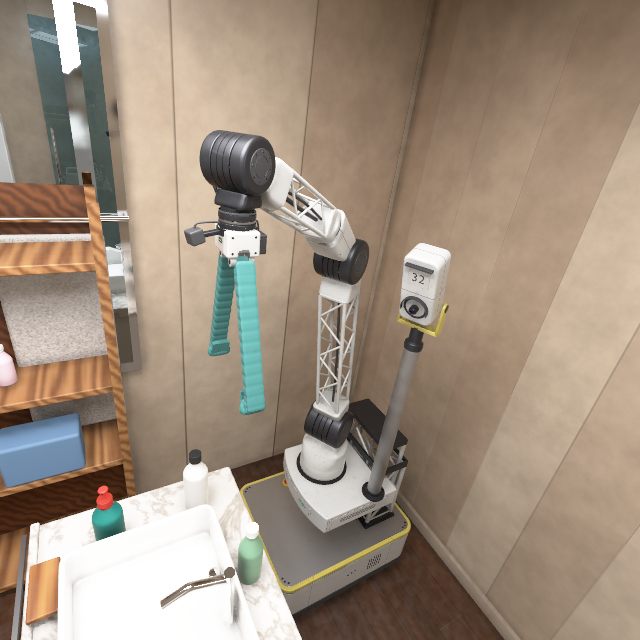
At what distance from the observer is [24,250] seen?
1.16 metres

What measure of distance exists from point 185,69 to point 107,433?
1399 millimetres

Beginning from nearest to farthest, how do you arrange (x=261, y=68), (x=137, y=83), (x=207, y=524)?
(x=207, y=524), (x=137, y=83), (x=261, y=68)

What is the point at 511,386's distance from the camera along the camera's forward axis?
1490 millimetres

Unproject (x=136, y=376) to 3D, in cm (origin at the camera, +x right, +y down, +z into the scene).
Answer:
(-79.2, 24.4, 168.5)

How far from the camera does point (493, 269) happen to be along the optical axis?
1.49m

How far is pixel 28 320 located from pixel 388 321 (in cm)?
155.0

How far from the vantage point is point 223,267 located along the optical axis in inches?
28.68

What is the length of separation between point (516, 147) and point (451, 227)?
37.8 centimetres

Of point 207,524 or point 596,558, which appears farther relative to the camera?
point 596,558

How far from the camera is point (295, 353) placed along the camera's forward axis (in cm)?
207.3

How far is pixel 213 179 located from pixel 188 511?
2.695 feet

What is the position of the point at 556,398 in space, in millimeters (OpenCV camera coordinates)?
(814, 270, 1344)

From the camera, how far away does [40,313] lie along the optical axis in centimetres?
132.8

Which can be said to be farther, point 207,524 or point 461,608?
point 461,608

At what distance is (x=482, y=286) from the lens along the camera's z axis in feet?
5.07

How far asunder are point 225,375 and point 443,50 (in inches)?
66.76

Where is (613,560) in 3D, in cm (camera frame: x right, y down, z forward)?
(93.9, 77.0, 124.9)

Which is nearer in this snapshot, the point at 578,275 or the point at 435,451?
the point at 578,275

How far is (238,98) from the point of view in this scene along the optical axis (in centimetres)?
138.6

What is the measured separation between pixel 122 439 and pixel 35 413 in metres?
0.36

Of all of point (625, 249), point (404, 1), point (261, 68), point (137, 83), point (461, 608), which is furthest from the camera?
point (461, 608)

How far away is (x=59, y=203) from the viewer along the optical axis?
1.25m
